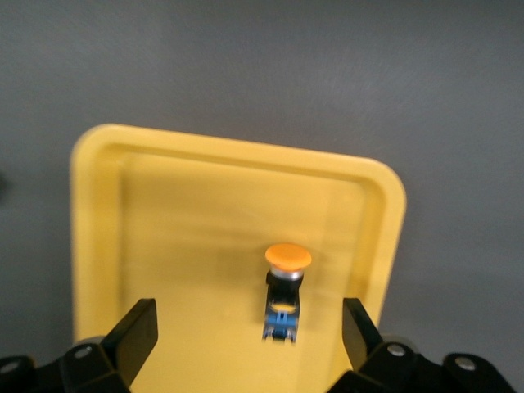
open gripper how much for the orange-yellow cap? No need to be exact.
4 centimetres
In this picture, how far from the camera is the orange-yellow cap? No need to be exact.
26 centimetres
